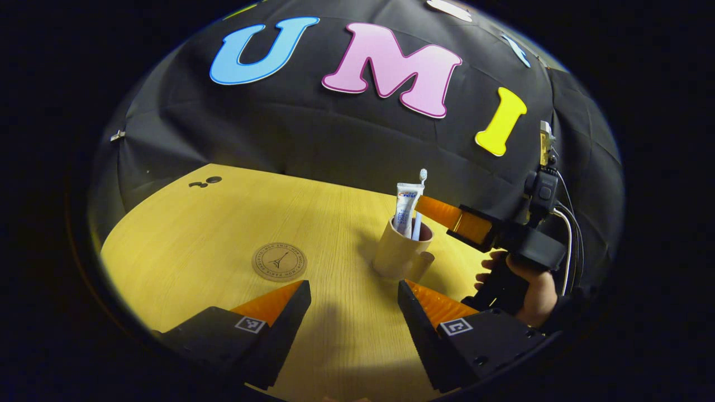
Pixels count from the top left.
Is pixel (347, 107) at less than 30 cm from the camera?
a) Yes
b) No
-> b)
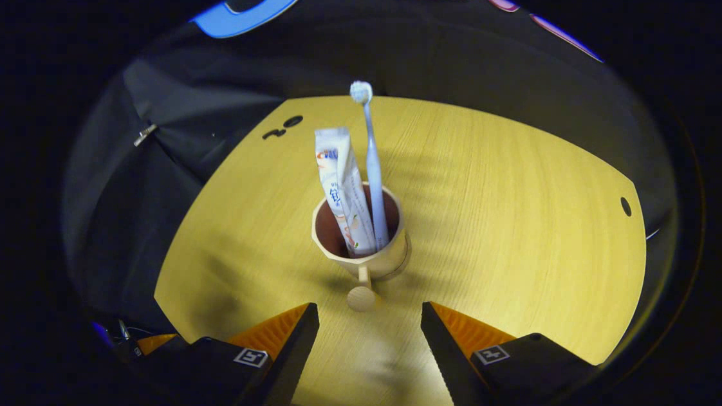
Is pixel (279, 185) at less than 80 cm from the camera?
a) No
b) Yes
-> b)
